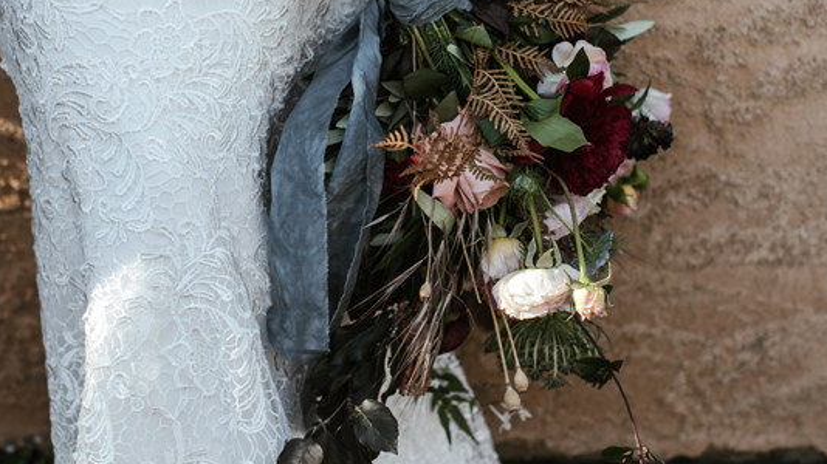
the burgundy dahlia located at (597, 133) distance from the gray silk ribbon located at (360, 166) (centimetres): 20.5
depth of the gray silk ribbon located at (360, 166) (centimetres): 80.9
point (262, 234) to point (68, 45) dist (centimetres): 21.8
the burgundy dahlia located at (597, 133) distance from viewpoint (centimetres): 82.0
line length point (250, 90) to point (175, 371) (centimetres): 23.5
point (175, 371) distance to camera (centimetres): 75.5
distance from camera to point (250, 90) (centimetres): 79.9
